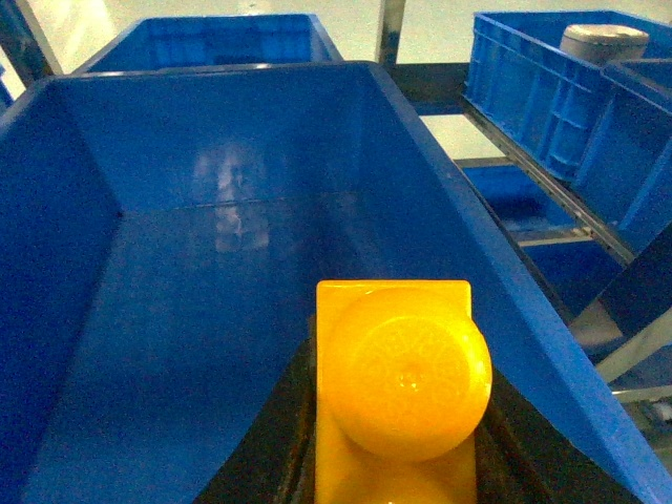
Camera-to-pixel x=339, y=202 range? In mm, please.
Answer: approx. 558 millimetres
pixel x=267, y=42 or the blue bin near x=209, y=315 nearer to camera
Answer: the blue bin near x=209, y=315
For pixel x=413, y=301 and pixel x=190, y=347, whose distance to the camera is larger?
Answer: pixel x=190, y=347
What's the range from the camera to pixel x=479, y=254? In mm, please.
Answer: approx. 246 millimetres
From the camera, how far is pixel x=110, y=161? In mm, please.
Answer: approx. 500 millimetres
